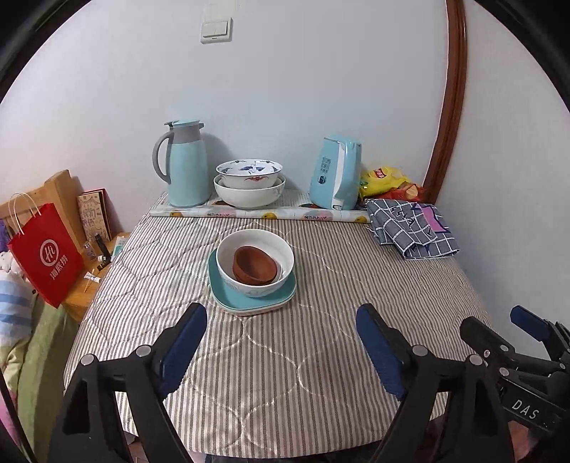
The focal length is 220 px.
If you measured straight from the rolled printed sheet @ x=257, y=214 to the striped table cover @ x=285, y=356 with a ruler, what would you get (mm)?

About 356 mm.

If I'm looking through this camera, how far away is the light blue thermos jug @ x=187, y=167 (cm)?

I'd estimate 51.1 cm.

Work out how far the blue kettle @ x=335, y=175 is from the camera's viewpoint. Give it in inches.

Maybe 21.2 in.

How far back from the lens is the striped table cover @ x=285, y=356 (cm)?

29.1 cm from the camera.

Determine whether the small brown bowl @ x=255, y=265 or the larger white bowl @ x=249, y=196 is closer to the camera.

The small brown bowl, I think.

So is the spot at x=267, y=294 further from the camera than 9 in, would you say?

yep

